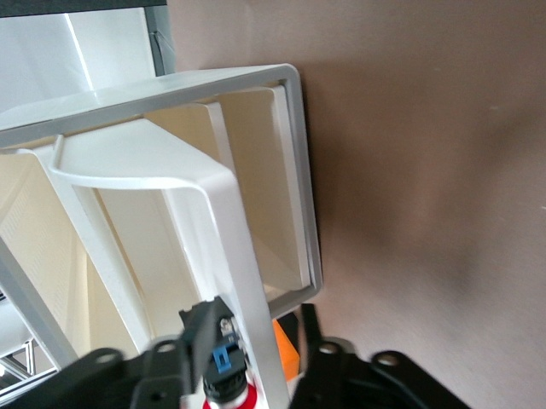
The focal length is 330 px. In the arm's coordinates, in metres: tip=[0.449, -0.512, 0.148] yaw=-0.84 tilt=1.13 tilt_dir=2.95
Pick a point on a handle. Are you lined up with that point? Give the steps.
Handle: pixel (226, 214)
Spot straight below the gripper: (254, 333)
Error right in the image: about -0.006 m
Error up in the image: about 0.074 m
Image right, in the arm's axes = (cos(yaw), sin(yaw)) = (cos(-0.84), sin(-0.84)) = (0.667, -0.745)
Image up, in the arm's axes = (-sin(yaw), cos(yaw)) = (0.745, 0.667)
Move = error right * image right + error up * image up = -0.006 * (0.667, -0.745) + 0.074 * (0.745, 0.667) = (0.051, 0.054) m
New position = tip + move = (0.449, -0.512) + (0.051, 0.054) = (0.500, -0.458) m
Distance to move = sqrt(0.051^2 + 0.054^2) = 0.074 m
Lined up (within 0.02 m)? 0.074 >= 0.02, so no
